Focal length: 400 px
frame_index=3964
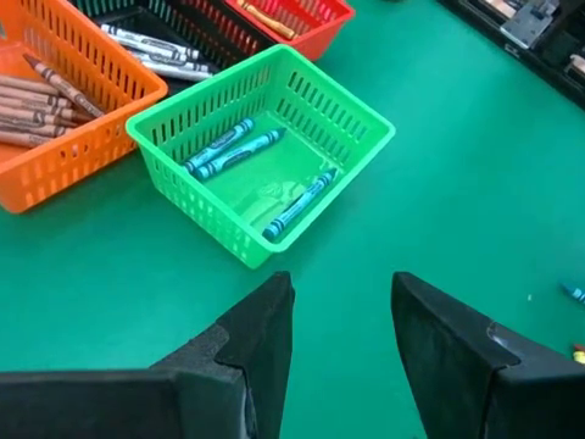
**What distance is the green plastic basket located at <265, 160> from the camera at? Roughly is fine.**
Roughly 31 centimeters

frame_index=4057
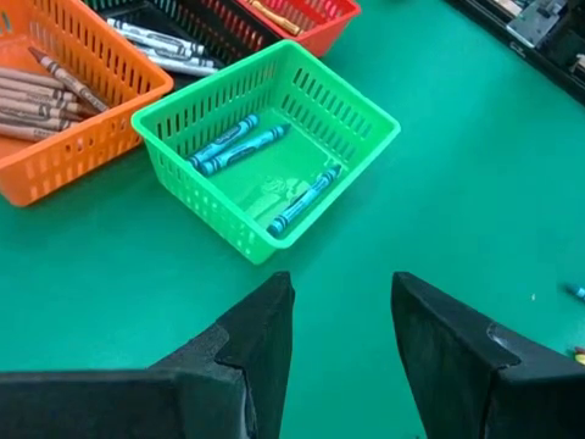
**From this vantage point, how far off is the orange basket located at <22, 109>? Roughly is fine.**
Roughly 25 centimeters

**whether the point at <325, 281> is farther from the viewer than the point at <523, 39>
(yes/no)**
No

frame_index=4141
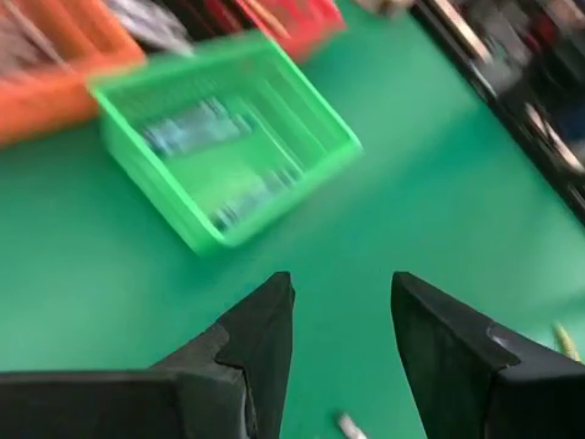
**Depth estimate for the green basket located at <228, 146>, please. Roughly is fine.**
Roughly 31 centimeters

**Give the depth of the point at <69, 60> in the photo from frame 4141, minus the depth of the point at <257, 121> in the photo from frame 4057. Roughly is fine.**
-5 centimeters

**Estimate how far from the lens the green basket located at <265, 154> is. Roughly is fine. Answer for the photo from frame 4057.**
Roughly 31 centimeters

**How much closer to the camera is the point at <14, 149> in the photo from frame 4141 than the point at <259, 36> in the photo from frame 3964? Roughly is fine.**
8 centimeters

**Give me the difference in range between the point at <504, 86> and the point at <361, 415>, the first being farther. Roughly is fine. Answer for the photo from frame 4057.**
Roughly 28 centimeters

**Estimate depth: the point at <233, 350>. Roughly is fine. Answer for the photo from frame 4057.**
Roughly 6 centimeters

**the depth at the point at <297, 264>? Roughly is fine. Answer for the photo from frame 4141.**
Roughly 30 centimeters

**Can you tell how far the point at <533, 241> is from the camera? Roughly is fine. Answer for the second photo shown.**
Roughly 36 centimeters

